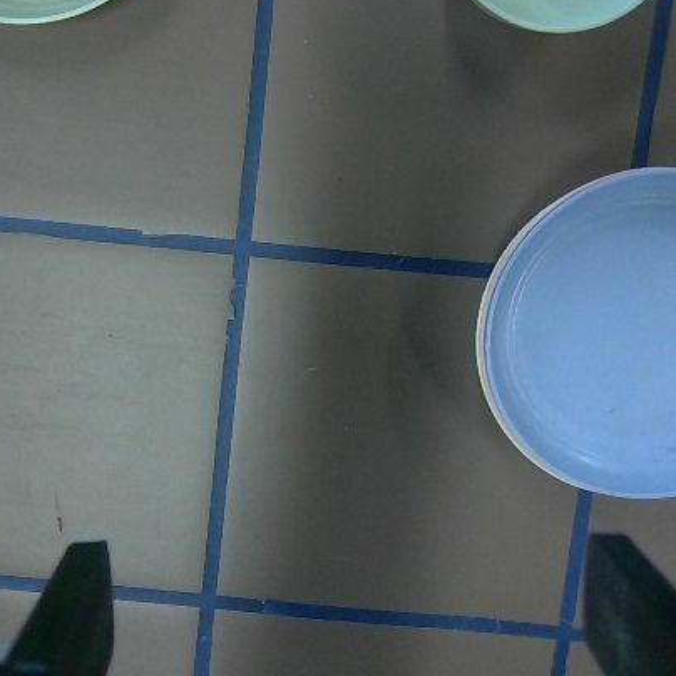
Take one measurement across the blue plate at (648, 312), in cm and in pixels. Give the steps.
Actual size ≈ 20.4 cm
Edges: (645, 169), (645, 497)
Apparent size = 497 - 169 = 328 px
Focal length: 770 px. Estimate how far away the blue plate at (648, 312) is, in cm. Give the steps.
Depth = focal length × actual size / apparent size = 770 × 20.4 / 328 = 47.9 cm
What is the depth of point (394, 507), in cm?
51.6
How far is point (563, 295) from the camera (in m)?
0.49
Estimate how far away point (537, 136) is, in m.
0.49
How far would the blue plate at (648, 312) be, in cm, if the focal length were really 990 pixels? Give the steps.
Depth = focal length × actual size / apparent size = 990 × 20.4 / 328 = 61.6 cm
